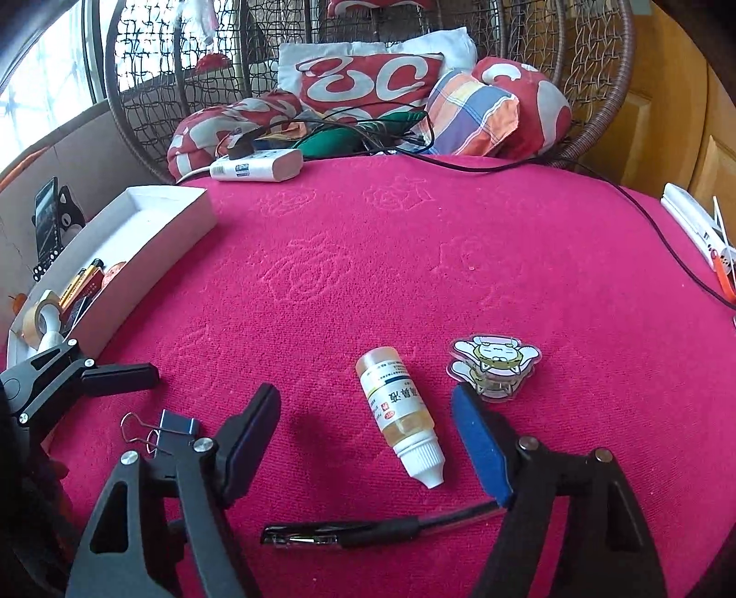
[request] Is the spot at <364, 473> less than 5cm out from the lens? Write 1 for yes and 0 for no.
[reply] 0
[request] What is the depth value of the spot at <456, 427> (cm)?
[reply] 11
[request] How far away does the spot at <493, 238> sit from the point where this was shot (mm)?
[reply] 186
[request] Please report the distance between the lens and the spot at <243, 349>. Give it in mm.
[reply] 150
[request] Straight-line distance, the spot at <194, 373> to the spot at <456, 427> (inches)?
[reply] 6
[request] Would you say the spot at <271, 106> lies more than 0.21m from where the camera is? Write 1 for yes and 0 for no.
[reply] 1
